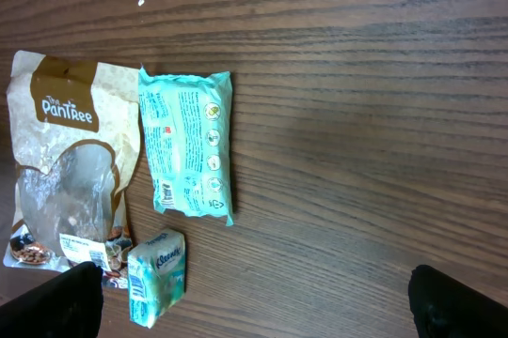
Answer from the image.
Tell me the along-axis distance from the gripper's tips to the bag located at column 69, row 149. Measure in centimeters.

20.0

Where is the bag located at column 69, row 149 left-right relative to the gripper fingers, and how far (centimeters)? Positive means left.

18.9

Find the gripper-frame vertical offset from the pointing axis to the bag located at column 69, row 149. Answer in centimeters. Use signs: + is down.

3.4

